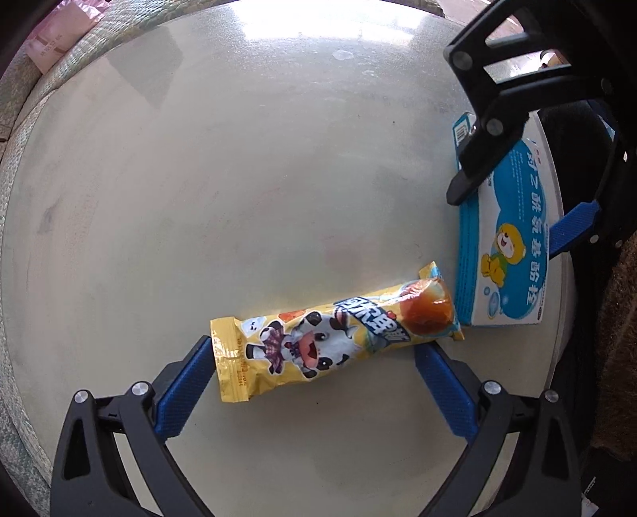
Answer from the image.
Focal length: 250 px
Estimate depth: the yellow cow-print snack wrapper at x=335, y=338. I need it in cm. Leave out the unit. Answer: 8.8
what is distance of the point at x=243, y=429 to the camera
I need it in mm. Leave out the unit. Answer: 96
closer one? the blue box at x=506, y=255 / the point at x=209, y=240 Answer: blue box at x=506, y=255
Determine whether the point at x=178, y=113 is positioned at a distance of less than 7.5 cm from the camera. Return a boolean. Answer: false
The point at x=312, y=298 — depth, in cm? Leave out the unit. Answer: 9.9
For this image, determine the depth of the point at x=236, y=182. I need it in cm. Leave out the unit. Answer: 10.2
